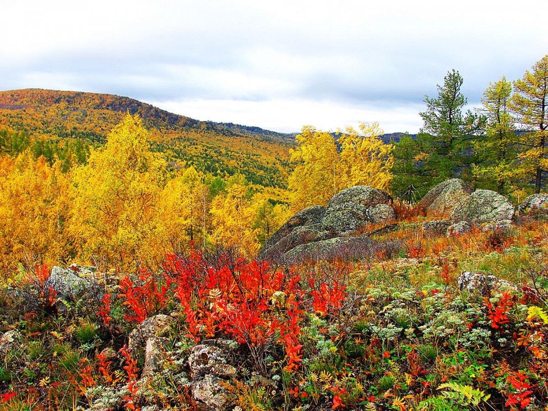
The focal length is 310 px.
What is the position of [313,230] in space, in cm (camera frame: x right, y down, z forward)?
(181, 115, 1457)

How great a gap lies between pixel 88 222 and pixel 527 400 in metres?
14.9

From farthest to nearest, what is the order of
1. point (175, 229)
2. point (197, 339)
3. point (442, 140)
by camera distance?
point (442, 140), point (175, 229), point (197, 339)

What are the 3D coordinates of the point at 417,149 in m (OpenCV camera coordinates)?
(12.38, -4.84, 27.16)

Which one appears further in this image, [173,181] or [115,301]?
[173,181]

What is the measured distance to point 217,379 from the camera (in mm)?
2783

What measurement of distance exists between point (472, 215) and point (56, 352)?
44.7 feet

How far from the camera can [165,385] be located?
2887 mm

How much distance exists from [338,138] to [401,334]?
2849 centimetres

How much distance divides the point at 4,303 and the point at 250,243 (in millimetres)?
20075

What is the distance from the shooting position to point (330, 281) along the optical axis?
15.3ft

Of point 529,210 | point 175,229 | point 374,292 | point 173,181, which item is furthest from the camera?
point 173,181

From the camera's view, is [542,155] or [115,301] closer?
[115,301]

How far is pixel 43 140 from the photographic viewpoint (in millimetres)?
55656

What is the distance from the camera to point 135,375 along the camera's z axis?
2.96m

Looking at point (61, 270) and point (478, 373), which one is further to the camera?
point (61, 270)

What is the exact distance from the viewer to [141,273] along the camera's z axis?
4883mm

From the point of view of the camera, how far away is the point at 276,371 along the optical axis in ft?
9.80

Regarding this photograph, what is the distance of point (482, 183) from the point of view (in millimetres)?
26141

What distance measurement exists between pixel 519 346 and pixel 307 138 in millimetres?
27784

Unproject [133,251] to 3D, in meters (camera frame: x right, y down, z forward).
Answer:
(-6.21, 2.03, 13.90)

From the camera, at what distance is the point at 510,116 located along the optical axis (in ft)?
77.0

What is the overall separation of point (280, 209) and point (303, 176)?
667 inches
